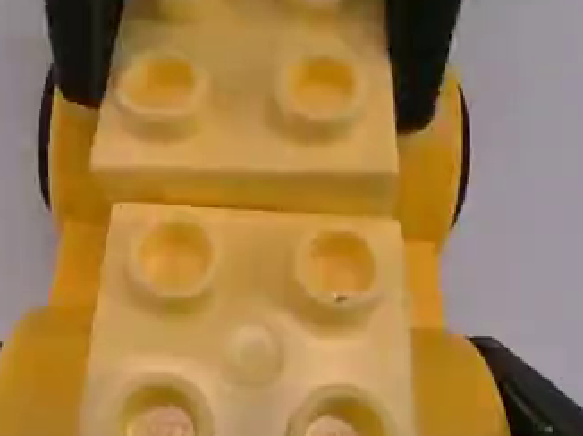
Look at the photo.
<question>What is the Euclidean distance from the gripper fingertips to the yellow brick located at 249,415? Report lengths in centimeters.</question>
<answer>3 cm</answer>
